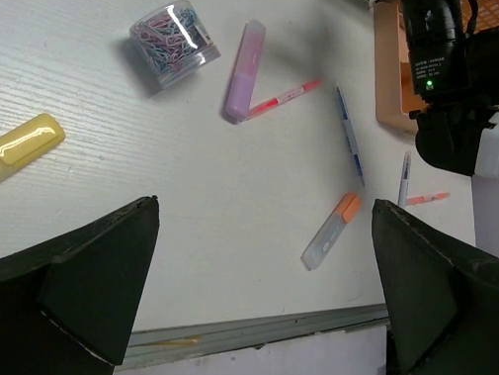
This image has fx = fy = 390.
(1) Which edge of the image, left or right, should be trimmed inward to remove the yellow highlighter seen at x=0, y=159 while keeping the purple highlighter seen at x=243, y=78?
Solution: left
(2) If a zoomed-in crop is centered on the yellow highlighter seen at x=0, y=159 and I want it on the purple highlighter seen at x=243, y=78 instead, which way do I slide the crop, right or left?
Solution: right
(3) If you swept your eyes down from the top edge of the picture, which of the purple highlighter seen at x=243, y=78 or the yellow highlighter seen at x=0, y=159 would you come to first?
Solution: the purple highlighter
